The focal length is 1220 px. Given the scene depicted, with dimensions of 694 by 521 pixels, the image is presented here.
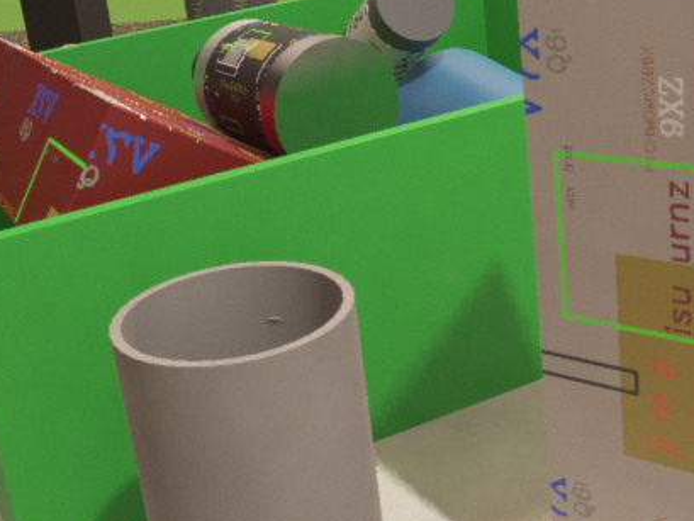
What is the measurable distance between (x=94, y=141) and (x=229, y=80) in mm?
122

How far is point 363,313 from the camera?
0.458 metres

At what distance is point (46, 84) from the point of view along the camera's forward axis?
1.632ft

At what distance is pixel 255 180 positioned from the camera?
0.421 m

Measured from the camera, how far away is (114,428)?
423mm

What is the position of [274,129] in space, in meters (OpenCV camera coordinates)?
(-0.030, -0.054, 0.506)

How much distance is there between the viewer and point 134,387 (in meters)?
0.322

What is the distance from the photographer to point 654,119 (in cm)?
29.4

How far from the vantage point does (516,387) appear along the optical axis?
50.4 centimetres

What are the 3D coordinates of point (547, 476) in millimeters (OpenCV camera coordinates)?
(72, 78, 442)

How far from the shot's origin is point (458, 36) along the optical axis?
2.584 feet

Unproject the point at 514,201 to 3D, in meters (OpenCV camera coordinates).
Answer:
(0.066, -0.023, 0.476)

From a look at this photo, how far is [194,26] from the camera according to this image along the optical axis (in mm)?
702
